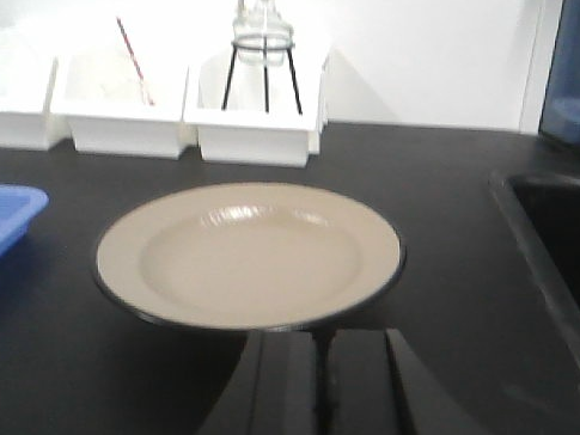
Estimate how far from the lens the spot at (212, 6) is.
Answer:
33.5 inches
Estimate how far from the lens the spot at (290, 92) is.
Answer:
33.1 inches
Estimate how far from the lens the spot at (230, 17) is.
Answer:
33.6 inches
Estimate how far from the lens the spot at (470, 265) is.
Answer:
19.9 inches
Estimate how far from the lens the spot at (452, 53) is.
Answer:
33.0 inches
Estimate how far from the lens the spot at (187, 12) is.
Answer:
33.8 inches
